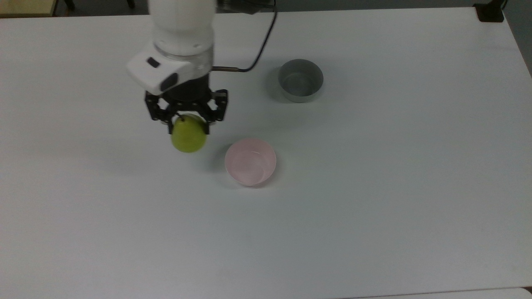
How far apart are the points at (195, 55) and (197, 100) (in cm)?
12.8
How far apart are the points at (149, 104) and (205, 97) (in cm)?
9.6
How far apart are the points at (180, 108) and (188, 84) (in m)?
0.079
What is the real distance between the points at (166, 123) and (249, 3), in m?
0.275
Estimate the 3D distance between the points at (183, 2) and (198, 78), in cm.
14.3
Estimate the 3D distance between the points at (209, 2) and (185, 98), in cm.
17.1
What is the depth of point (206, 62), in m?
0.550
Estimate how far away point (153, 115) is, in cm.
66.1
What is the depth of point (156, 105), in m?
0.649
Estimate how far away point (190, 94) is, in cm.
59.1
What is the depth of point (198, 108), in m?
0.646
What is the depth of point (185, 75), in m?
0.541
